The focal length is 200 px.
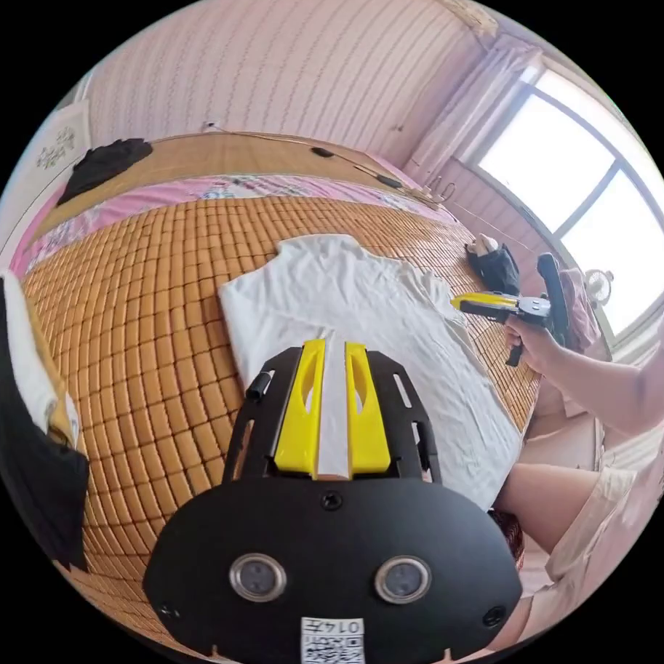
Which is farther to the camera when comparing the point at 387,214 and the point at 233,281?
the point at 387,214

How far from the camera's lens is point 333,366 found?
10.72 inches

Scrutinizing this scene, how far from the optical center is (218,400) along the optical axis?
0.202 metres

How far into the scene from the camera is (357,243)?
0.420 m

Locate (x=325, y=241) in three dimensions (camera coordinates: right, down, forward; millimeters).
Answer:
(-14, -179, 386)

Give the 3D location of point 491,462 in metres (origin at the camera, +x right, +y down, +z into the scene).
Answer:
(0.297, 0.243, 0.262)

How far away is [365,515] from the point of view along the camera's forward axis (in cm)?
4.0

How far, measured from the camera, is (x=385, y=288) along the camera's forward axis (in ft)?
1.299

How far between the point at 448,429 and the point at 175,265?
0.513 m

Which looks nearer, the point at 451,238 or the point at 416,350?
the point at 416,350

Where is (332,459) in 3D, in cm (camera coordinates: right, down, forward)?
(0.0, 14.5, 20.7)

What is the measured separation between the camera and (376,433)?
68mm

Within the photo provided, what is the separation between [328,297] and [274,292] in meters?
0.087

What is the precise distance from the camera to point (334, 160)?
84.0 centimetres

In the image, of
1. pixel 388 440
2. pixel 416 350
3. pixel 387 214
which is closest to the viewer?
pixel 388 440

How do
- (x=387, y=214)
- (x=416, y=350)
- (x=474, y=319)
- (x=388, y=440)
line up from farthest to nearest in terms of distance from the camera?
1. (x=387, y=214)
2. (x=474, y=319)
3. (x=416, y=350)
4. (x=388, y=440)

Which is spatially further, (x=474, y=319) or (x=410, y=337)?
(x=474, y=319)

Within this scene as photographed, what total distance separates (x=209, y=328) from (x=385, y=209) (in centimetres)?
69.0

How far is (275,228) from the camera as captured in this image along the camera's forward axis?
0.387 m

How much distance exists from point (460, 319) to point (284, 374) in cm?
47.3

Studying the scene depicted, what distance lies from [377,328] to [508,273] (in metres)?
0.664

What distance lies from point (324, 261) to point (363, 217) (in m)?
0.286

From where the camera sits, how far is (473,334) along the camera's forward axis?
0.434 metres
